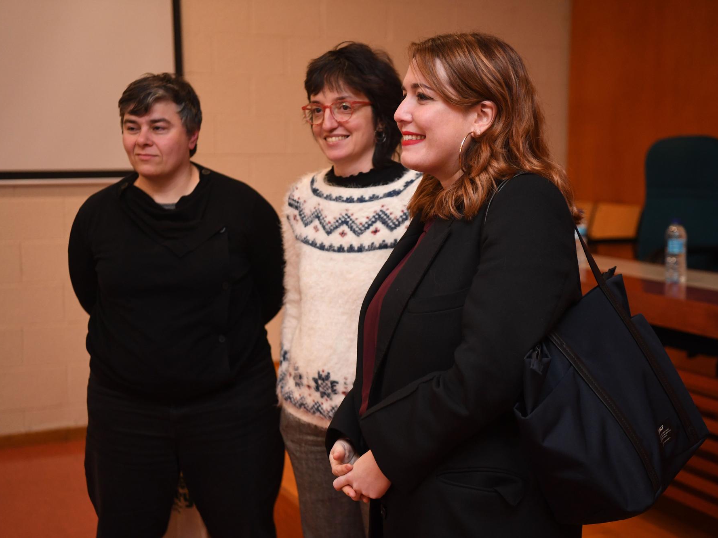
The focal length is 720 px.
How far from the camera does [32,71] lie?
3431 mm

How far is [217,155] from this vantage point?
401cm

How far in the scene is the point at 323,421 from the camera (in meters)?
1.65

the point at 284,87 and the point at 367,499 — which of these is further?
the point at 284,87

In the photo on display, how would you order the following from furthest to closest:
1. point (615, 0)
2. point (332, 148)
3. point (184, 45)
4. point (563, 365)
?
point (615, 0), point (184, 45), point (332, 148), point (563, 365)

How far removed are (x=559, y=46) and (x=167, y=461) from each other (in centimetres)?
433

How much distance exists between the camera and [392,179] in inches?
66.2

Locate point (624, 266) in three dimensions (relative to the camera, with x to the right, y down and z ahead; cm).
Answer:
(134, -1, 366)

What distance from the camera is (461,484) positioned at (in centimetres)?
109

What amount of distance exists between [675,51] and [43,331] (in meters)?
4.35

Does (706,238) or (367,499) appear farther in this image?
(706,238)

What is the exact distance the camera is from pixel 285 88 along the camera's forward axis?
413 cm

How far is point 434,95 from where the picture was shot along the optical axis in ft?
3.80

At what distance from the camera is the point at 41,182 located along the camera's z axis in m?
3.53

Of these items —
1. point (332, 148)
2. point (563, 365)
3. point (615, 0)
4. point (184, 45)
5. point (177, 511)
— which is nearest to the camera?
point (563, 365)

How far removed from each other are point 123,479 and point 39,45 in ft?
8.16

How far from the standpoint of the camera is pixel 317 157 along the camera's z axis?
4.33 meters

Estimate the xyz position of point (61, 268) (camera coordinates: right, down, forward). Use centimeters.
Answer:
(-150, 0, 361)

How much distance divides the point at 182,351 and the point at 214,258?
0.78 feet

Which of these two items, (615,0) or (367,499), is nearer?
(367,499)

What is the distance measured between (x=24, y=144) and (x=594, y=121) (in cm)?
390

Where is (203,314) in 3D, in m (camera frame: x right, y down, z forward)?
(-0.38, 0.11, 1.74)

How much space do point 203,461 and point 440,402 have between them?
3.12 ft
